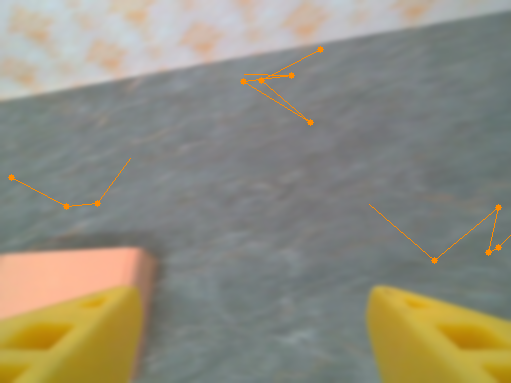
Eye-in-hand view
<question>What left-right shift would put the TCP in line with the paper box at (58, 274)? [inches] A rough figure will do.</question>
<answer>left: 7</answer>
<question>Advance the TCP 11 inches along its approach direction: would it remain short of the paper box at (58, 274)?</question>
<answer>nope</answer>
